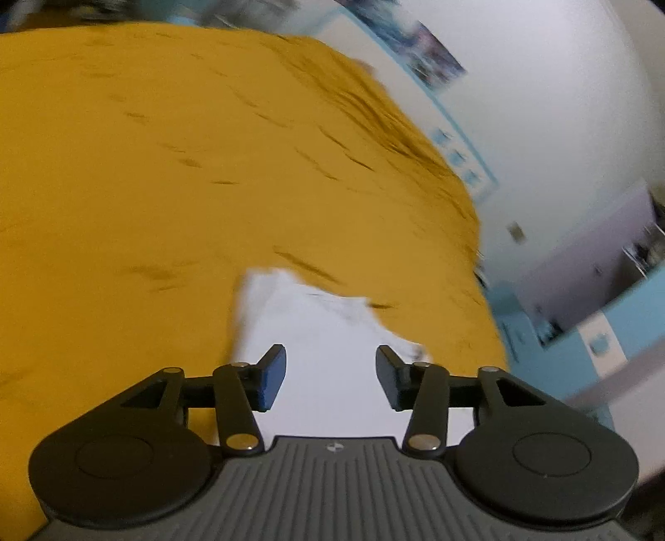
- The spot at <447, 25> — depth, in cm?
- 136.6 cm
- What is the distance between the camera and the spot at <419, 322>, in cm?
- 64.0 cm
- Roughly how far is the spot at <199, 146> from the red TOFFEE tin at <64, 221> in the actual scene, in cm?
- No red TOFFEE tin in this image
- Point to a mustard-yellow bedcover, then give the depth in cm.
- <187, 167>, 35.4 cm
